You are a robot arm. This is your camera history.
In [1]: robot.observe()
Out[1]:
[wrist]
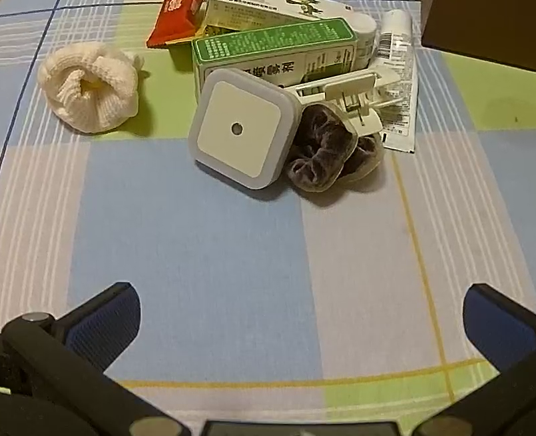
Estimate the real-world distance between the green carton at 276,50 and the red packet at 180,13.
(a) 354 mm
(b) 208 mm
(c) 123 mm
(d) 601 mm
(c)
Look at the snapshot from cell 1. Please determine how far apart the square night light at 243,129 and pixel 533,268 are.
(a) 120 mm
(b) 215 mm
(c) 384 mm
(b)
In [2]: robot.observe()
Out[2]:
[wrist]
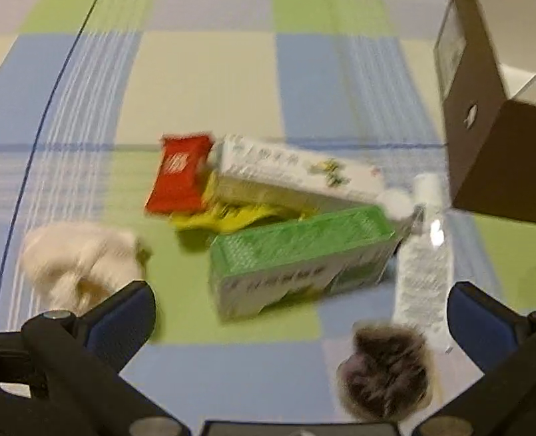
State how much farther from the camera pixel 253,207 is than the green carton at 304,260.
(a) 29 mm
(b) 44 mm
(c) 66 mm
(c)
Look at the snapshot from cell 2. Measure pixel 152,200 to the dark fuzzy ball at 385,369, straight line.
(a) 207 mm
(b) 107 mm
(a)
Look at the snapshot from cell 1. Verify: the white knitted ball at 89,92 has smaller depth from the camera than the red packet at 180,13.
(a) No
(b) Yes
(b)
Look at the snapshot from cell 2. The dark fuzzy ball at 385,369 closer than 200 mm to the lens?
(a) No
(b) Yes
(a)
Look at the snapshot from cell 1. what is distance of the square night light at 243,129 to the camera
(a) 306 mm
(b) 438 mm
(a)
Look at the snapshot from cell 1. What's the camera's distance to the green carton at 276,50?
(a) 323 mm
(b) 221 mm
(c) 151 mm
(a)
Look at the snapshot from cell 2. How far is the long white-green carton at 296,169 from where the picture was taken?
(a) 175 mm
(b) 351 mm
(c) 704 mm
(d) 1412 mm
(b)
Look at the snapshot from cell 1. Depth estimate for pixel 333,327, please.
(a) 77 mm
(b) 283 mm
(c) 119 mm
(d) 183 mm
(b)
